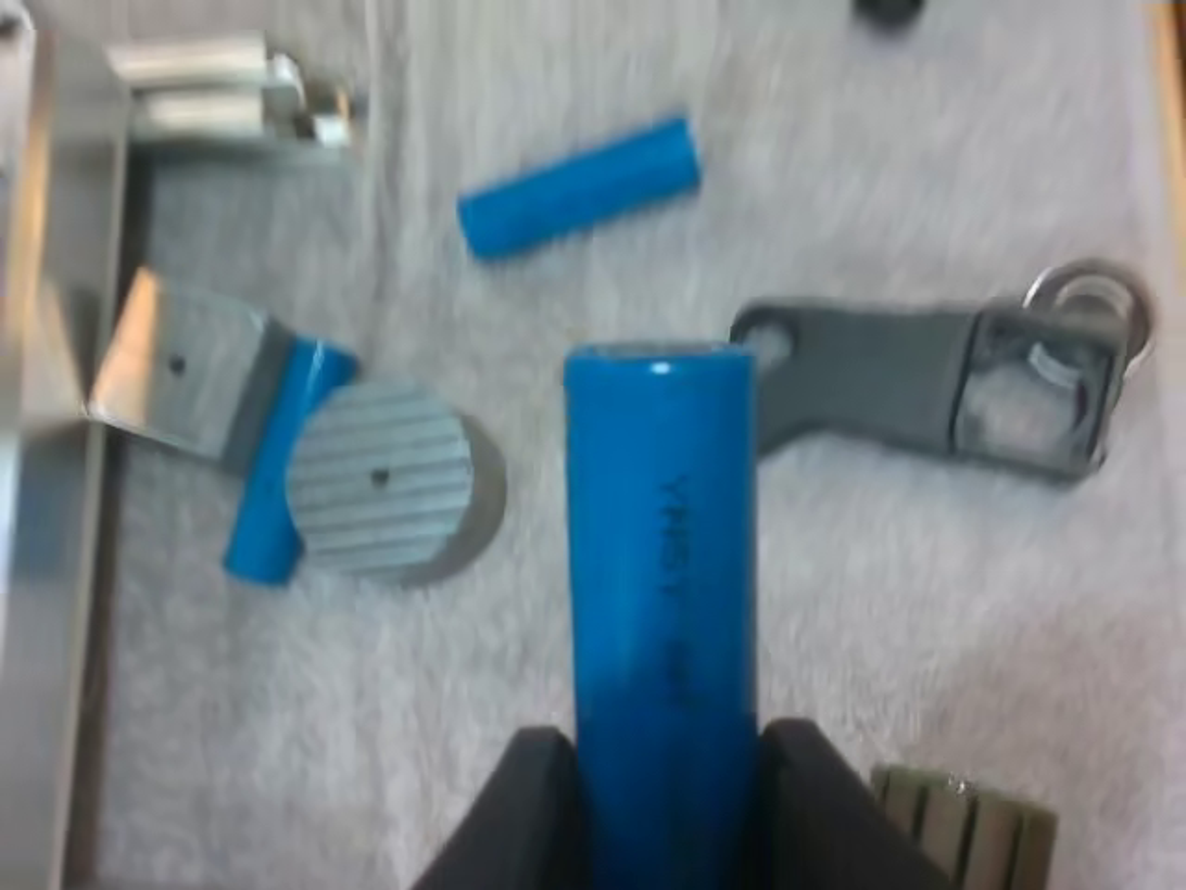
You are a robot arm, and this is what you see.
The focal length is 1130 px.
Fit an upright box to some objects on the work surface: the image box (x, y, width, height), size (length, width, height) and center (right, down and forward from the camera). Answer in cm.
1. ridged metal part: [287, 382, 219, 204], [5.0, 4.9, 2.8], [-4.8, 1.1, 29.5] cm

